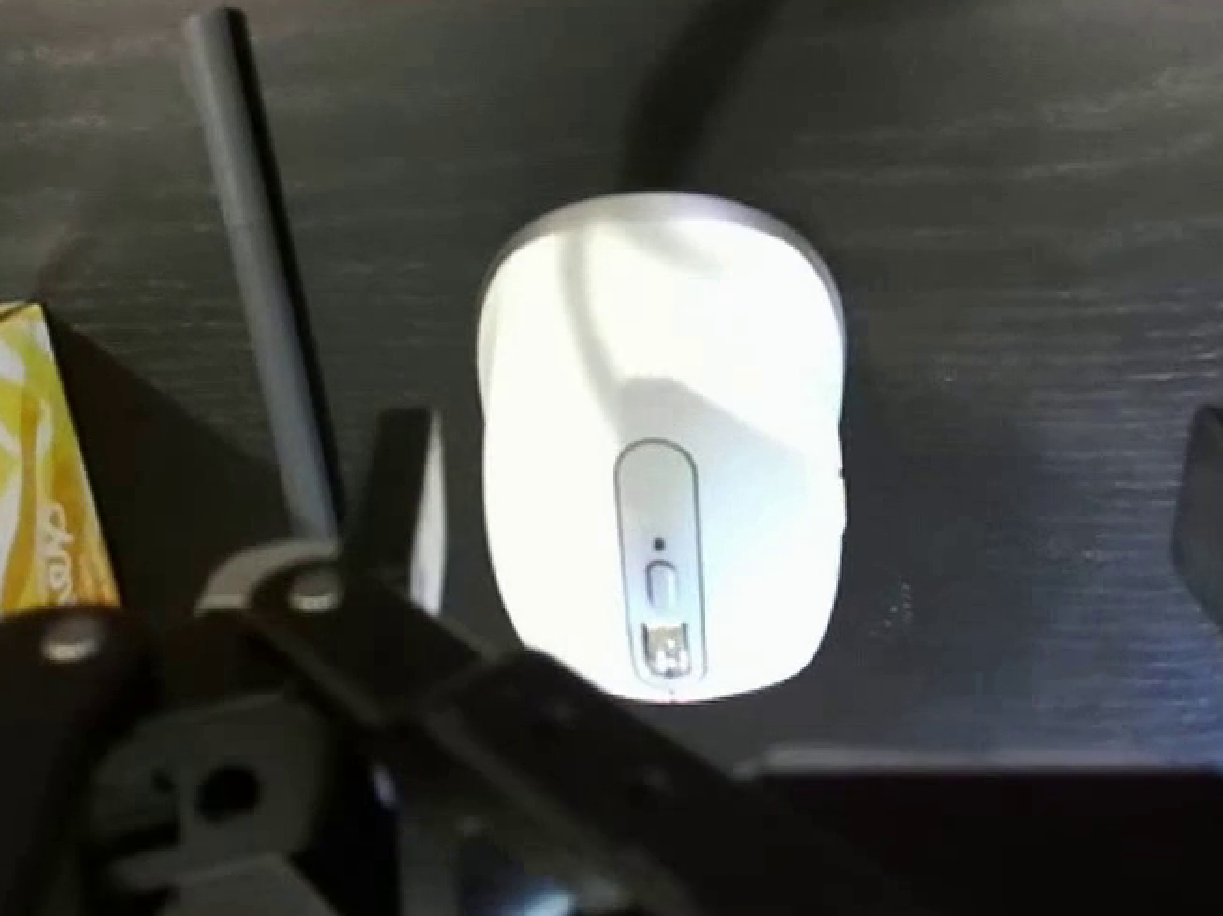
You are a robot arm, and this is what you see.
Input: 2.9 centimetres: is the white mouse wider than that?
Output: yes
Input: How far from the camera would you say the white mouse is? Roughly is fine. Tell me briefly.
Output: Estimated at 21 centimetres.
